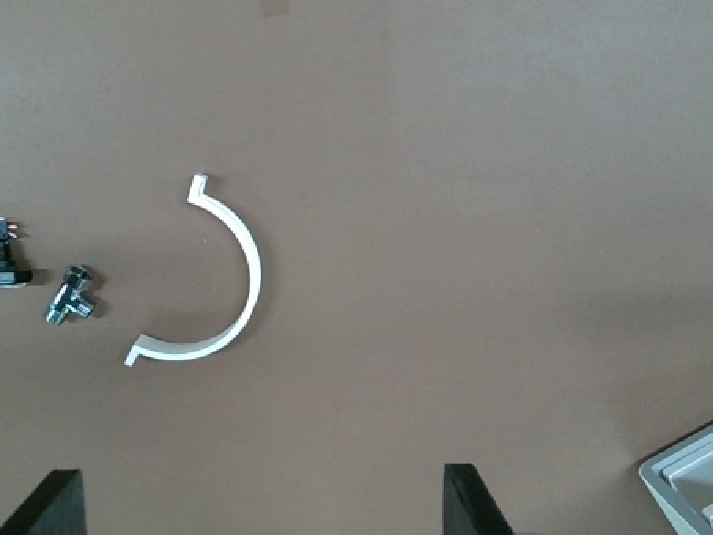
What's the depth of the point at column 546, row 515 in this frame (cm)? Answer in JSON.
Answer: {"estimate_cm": 63.6}
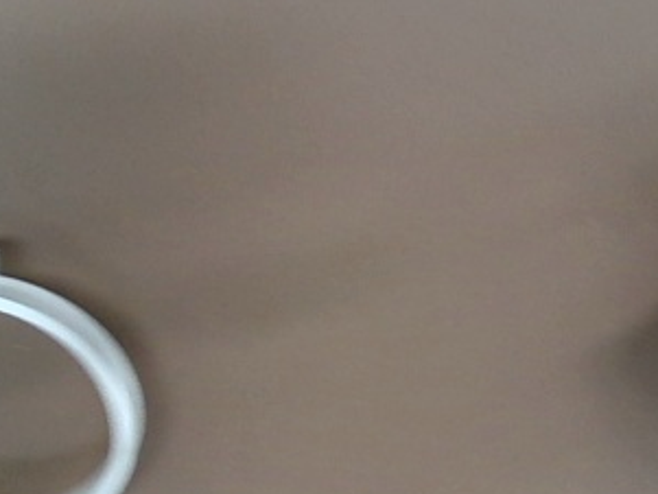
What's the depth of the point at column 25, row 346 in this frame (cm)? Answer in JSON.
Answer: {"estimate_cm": 44.8}
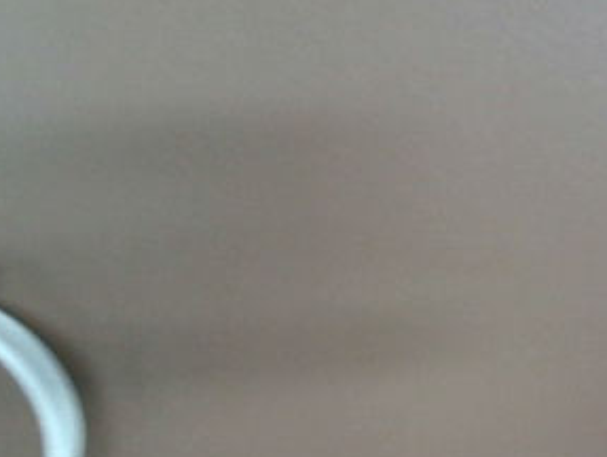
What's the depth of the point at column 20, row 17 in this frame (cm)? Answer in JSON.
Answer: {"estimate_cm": 42.9}
